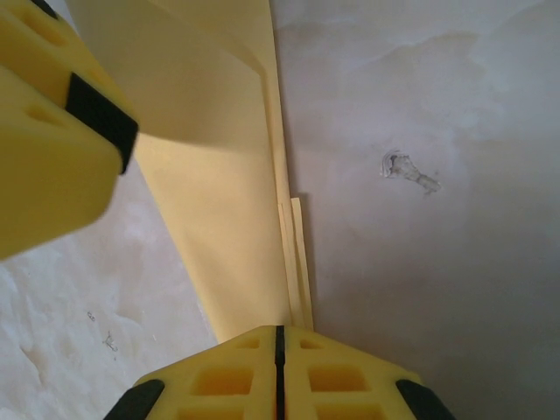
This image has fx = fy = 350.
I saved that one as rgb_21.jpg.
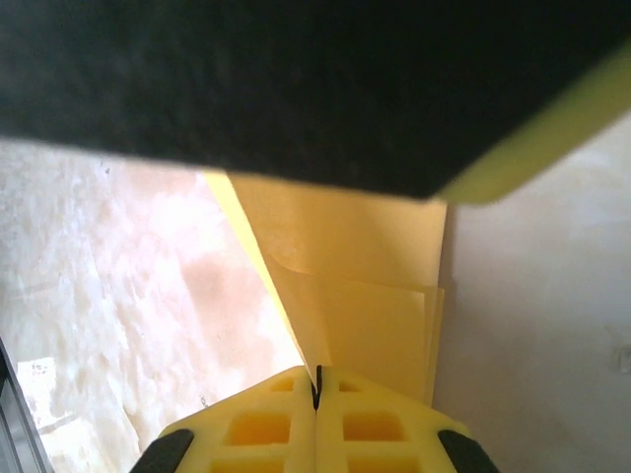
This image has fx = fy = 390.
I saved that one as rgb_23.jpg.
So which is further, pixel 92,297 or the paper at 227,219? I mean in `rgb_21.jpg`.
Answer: pixel 92,297
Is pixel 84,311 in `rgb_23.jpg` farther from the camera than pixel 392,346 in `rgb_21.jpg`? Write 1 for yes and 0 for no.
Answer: 1
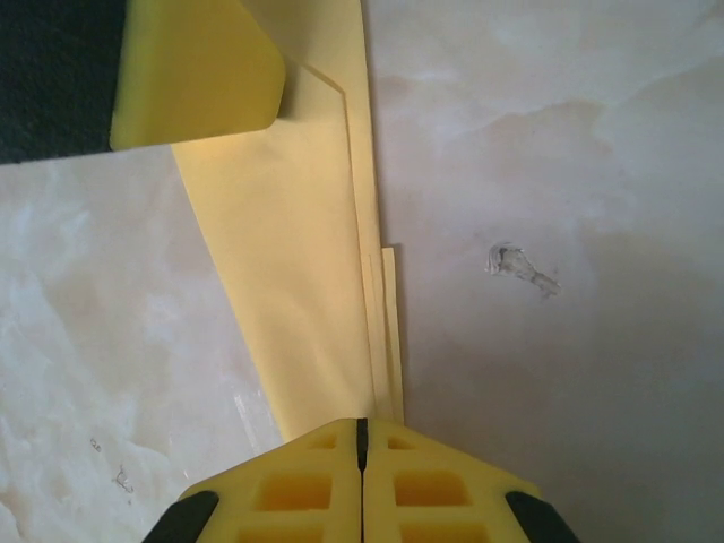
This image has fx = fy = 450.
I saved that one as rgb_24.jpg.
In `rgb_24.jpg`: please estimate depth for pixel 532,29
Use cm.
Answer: approximately 8.2cm
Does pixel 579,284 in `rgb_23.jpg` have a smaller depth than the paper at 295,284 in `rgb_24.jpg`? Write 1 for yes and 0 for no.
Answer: 1
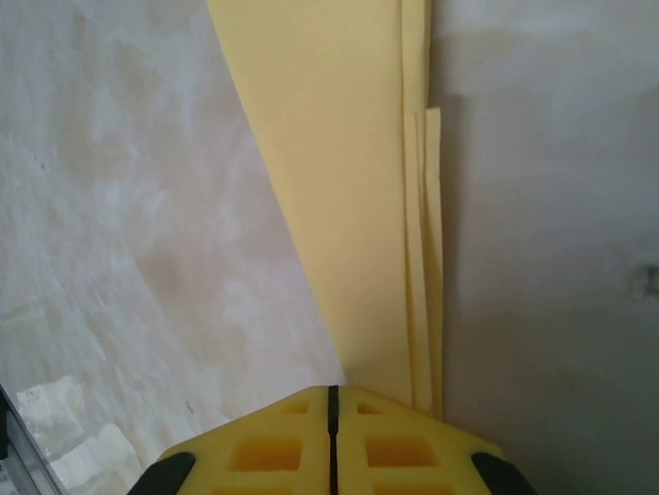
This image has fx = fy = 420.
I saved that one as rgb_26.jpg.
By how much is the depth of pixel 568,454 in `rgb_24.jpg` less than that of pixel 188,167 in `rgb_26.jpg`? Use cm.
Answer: 4.4cm
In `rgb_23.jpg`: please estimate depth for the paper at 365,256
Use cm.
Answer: approximately 10.3cm
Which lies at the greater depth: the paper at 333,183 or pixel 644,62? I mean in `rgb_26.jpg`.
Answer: the paper at 333,183
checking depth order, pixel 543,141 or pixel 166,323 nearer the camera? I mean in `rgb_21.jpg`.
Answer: pixel 543,141
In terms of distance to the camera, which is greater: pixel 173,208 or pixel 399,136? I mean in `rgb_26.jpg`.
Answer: pixel 173,208
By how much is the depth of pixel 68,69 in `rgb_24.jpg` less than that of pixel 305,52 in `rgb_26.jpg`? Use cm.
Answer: 2.8cm
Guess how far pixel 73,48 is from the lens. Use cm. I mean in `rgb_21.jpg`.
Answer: approximately 7.8cm
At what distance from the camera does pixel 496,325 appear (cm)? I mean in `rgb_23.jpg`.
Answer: approximately 8.6cm
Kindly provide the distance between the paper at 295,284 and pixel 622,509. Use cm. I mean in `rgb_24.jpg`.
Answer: approximately 7.6cm
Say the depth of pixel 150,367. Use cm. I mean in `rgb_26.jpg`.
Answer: approximately 15.3cm
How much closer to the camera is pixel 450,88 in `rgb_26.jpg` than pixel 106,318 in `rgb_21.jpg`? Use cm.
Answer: 6.4cm
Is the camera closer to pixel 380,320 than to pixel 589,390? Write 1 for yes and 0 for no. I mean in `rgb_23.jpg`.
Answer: 0
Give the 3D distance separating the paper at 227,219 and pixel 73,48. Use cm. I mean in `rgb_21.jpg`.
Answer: approximately 5.6cm
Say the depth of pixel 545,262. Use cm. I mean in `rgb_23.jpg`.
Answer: approximately 8.1cm
